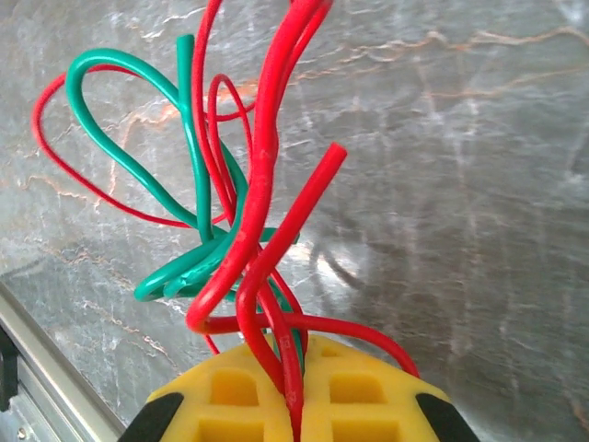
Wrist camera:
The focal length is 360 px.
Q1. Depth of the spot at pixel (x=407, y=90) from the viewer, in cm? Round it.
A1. 9 cm

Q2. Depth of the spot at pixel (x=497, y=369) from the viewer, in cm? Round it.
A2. 8 cm

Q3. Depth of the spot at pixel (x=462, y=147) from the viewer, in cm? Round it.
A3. 8 cm

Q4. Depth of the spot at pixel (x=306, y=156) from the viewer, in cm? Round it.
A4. 11 cm

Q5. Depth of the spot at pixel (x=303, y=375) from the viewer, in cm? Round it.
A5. 7 cm

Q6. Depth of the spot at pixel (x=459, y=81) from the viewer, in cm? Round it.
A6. 8 cm

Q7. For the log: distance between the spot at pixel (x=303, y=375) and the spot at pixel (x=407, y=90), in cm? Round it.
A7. 7 cm

